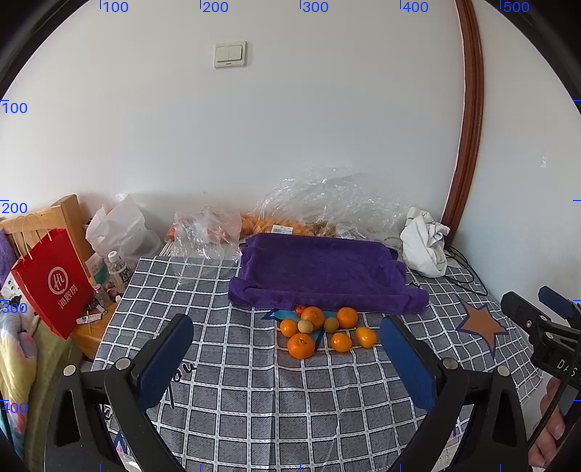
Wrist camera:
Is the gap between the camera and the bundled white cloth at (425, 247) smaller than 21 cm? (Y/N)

N

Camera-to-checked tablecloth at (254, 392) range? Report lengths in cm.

26.8 cm, roughly.

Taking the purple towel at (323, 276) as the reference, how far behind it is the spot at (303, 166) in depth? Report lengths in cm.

The spot at (303, 166) is 12.5 cm farther back.

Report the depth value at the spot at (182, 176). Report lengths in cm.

Depth: 61.2 cm.

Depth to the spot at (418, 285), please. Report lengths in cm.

Close to 47.1 cm.

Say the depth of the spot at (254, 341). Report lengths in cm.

Estimated at 34.8 cm.

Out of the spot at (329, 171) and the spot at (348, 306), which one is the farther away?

It would be the spot at (329, 171).

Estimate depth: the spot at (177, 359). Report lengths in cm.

Roughly 8.2 cm from the viewpoint.

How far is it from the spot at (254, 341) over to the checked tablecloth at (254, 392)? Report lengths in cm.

They're about 9.5 cm apart.

